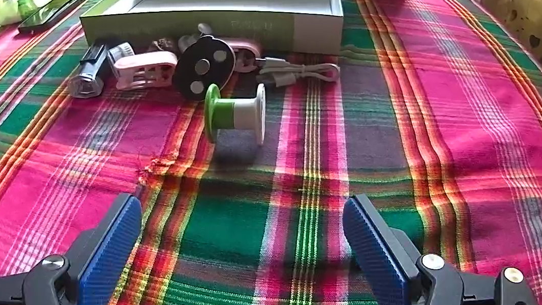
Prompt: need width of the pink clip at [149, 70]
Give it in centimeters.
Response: 2.5cm.

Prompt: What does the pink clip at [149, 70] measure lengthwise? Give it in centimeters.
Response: 4.3cm.

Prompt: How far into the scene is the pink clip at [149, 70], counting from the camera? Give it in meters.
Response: 0.219m.

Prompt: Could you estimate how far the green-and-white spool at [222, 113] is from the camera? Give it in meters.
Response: 0.166m.

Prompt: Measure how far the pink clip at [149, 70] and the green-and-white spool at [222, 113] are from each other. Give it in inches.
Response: 3.3in.

